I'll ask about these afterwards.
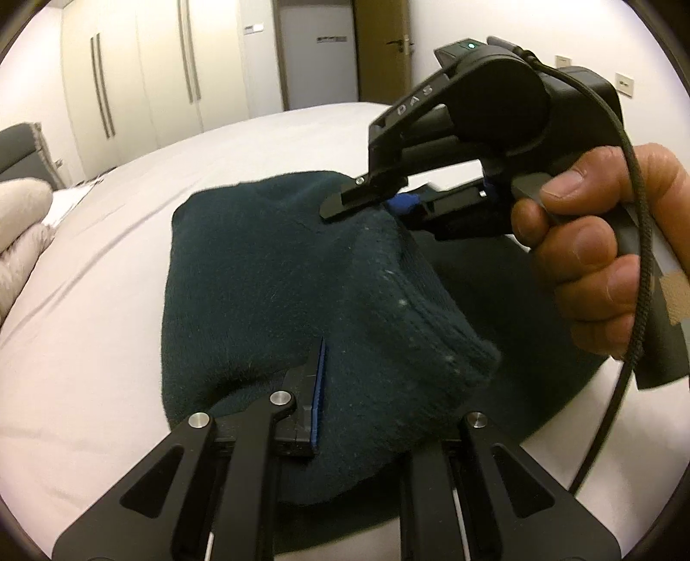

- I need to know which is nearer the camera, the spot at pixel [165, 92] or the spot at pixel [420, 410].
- The spot at pixel [420, 410].
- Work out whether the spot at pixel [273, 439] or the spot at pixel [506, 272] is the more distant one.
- The spot at pixel [506, 272].
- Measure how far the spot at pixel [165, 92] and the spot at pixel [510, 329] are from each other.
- 241.7 centimeters.
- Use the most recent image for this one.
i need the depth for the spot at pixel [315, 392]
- 8.1 centimeters.
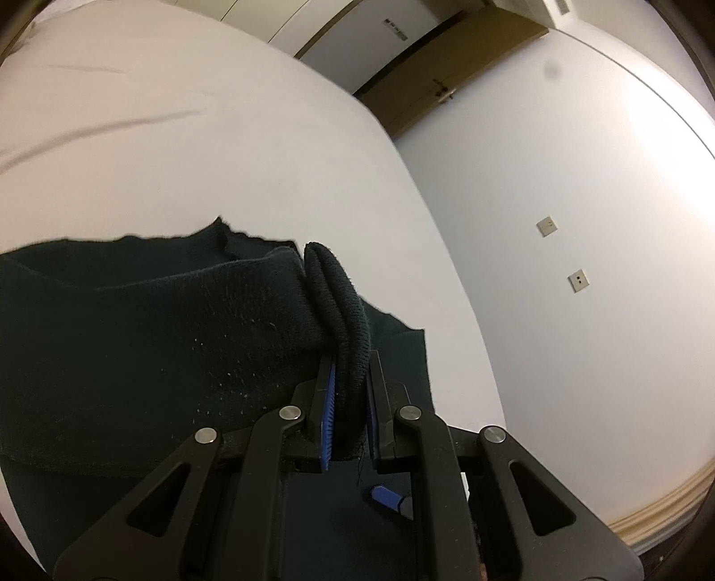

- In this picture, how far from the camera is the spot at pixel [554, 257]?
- 132.5 centimeters.
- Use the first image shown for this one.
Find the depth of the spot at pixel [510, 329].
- 15.4 centimeters.
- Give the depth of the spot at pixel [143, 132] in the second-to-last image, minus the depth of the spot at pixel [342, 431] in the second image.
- 139.4 centimeters.
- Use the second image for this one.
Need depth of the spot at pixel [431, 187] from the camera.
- 202.3 centimeters.
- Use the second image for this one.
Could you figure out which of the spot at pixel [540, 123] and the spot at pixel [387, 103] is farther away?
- The spot at pixel [387, 103].
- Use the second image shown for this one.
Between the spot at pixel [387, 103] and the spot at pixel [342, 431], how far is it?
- 297.6 centimeters.
